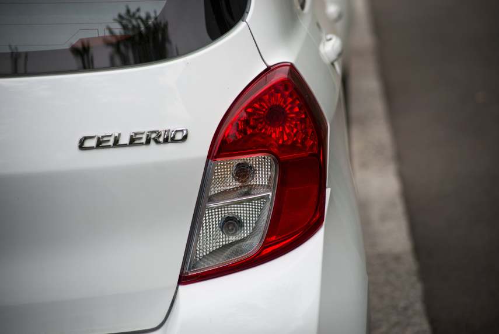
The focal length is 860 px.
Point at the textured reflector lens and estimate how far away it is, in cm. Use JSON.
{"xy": [234, 211], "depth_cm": 141.8}
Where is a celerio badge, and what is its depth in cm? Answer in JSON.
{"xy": [133, 138], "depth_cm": 134.4}
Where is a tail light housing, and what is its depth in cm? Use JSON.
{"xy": [260, 179], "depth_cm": 141.9}
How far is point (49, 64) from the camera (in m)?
1.357
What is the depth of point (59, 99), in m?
1.332
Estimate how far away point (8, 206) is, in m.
1.354
